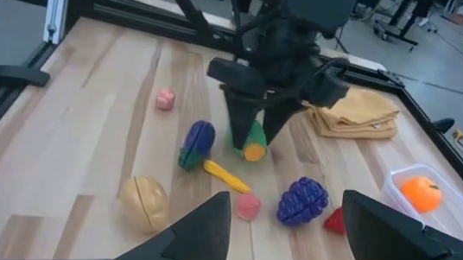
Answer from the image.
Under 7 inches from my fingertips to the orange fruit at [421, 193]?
No
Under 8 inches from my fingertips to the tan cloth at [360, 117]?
No
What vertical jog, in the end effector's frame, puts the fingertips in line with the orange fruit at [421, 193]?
Down by 5.3 inches
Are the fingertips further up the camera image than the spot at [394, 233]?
Yes
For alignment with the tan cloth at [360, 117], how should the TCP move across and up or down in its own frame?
Right by 6.8 inches, then down by 2.5 inches
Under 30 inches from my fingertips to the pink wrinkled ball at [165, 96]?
Yes
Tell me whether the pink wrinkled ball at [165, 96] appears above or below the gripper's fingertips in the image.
Above
